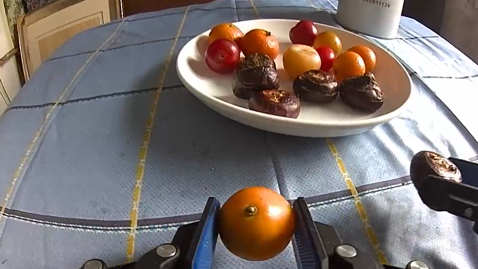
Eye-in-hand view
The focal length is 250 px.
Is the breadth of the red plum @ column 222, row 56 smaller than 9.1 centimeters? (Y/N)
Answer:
Y.
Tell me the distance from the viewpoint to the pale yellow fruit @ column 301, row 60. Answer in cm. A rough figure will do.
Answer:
Approximately 24 centimeters.
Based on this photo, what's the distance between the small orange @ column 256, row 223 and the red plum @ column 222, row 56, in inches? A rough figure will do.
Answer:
Approximately 8 inches.
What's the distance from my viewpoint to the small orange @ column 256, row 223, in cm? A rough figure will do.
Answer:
Approximately 10 centimeters.
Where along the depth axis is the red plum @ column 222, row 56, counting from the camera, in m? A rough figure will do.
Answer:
Approximately 0.24 meters.
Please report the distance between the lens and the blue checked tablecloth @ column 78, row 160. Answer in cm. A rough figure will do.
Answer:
Approximately 18 centimeters.
